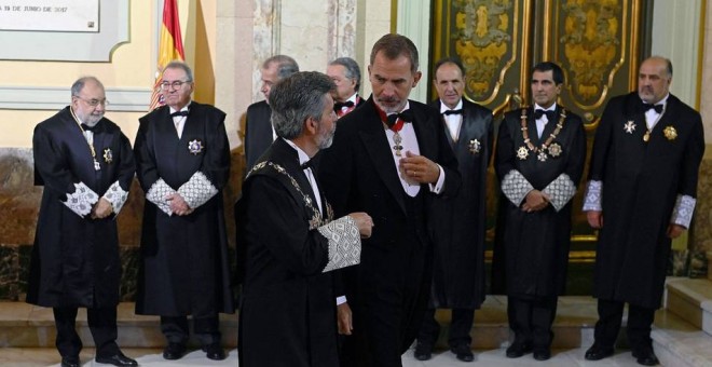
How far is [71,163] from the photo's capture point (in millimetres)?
6848

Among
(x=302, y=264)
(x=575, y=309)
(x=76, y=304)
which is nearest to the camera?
(x=302, y=264)

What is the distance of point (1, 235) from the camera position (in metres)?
7.96

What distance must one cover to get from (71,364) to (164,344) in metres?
0.80

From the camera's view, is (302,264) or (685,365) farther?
(685,365)

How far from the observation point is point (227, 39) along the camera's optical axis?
802 centimetres

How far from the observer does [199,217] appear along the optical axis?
719 centimetres

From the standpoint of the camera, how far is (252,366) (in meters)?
4.14

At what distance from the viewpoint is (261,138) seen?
24.0 feet

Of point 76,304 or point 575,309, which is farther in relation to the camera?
point 575,309

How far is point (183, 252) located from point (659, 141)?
10.1 feet

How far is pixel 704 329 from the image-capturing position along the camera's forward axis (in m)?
7.48

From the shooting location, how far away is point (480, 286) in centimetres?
733

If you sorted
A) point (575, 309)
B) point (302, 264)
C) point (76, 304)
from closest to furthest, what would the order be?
1. point (302, 264)
2. point (76, 304)
3. point (575, 309)

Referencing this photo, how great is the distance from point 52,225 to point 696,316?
4239 millimetres

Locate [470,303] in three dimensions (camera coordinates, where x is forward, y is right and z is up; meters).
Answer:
(7.26, 0.73, -0.77)

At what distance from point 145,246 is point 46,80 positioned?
166 cm

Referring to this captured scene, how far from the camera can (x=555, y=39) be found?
8555mm

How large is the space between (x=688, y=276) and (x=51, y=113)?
15.6 feet

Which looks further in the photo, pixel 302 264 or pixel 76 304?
pixel 76 304

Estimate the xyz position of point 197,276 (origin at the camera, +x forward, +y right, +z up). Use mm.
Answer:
(7207, -1001, -591)

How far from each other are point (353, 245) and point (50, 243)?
129 inches

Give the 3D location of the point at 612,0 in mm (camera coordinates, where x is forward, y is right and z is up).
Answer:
(8562, 1929, 1377)
